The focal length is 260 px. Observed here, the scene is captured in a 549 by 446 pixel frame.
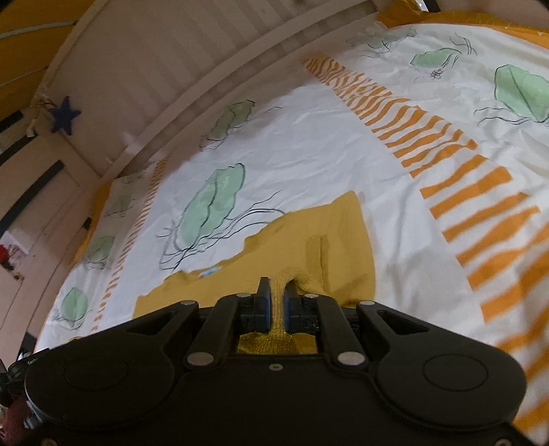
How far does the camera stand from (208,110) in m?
1.129

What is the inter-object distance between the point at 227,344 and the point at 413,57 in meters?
0.678

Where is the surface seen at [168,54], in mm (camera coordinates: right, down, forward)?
(-520, -811, 942)

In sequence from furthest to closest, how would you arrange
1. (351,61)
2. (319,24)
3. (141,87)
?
(141,87) > (319,24) > (351,61)

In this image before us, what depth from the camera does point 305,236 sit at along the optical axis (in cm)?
28.7

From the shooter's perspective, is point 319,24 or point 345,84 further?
point 319,24

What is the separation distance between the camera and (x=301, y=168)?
414mm

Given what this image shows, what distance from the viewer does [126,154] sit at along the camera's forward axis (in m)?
1.214

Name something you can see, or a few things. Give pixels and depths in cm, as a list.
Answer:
- garment (326, 233): 27.0 cm

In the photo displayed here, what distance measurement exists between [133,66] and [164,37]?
21.6 cm

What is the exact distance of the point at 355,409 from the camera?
0.040 metres

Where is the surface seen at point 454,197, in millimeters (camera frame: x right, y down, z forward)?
(170, -26, 204)

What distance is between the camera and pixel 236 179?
551 millimetres

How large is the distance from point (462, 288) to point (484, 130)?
21.1 cm

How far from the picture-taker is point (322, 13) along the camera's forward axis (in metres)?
0.829

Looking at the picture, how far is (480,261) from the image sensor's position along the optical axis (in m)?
0.151

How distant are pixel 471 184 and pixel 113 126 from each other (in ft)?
5.037
